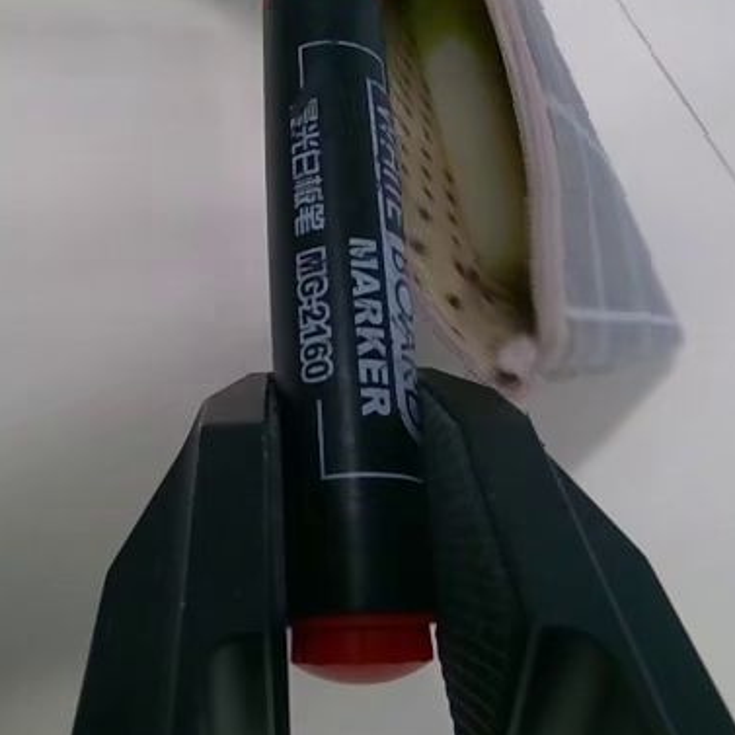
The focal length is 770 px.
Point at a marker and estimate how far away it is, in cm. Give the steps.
Pixel: (344, 305)
Endpoints: (272, 286), (406, 278)
Size in pixels = sqrt((406 - 272)**2 + (286 - 278)**2) = 134 px
True size ~ 1.6 cm
Depth = focal length * true size / size in pixels = 770 * 1.6 / 134 = 9.2 cm
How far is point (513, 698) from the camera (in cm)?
6.1
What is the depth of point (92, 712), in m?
0.057
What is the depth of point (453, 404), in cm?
8.1
